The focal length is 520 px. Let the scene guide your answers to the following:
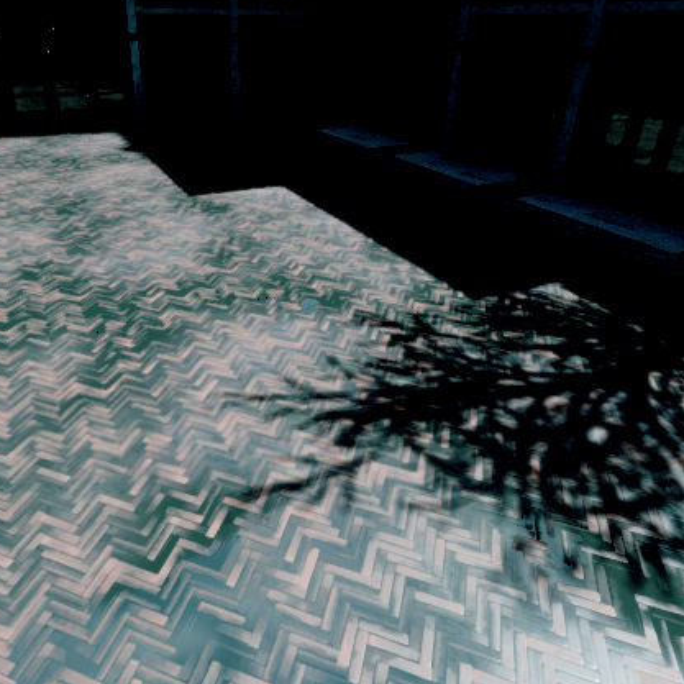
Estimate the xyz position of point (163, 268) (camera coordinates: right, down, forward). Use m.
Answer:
(-3.15, -1.31, 8.76)

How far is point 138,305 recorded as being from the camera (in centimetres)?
760

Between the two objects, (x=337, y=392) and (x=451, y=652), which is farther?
(x=337, y=392)

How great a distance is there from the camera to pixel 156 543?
14.4 ft

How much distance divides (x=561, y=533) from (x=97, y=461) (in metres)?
4.23

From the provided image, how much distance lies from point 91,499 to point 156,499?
23.1 inches

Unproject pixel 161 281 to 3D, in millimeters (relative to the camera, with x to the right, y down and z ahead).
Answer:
(-3015, -1024, 8332)

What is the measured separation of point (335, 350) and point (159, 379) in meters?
2.28

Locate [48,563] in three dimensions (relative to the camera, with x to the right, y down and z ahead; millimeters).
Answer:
(-2339, 1730, 4134)

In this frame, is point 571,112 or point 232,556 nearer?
point 232,556

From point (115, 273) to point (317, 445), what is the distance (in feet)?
16.8

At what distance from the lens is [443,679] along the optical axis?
12.7 ft

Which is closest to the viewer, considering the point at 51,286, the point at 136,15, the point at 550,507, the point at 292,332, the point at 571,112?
the point at 550,507

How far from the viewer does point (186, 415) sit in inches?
225

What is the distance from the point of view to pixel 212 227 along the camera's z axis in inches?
417

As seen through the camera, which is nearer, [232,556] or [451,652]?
[451,652]

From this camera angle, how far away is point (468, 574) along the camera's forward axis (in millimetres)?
4525

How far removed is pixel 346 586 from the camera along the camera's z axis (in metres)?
4.31

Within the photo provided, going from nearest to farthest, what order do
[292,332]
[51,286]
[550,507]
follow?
[550,507], [292,332], [51,286]

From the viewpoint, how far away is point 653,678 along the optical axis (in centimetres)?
406

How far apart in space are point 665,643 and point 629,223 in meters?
9.65

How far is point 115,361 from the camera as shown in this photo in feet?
21.0

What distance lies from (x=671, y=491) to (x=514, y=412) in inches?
58.8
